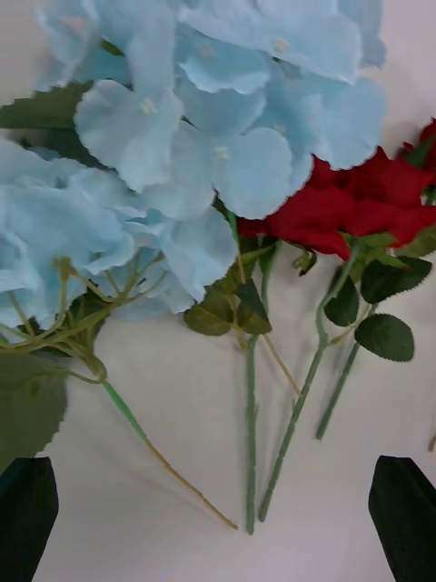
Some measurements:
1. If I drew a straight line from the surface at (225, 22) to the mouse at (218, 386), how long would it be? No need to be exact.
I can't answer that: there isn't a mouse in the photo.
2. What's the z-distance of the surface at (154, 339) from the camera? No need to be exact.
~24 cm
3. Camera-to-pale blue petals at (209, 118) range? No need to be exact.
~13 cm
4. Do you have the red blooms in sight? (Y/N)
Y
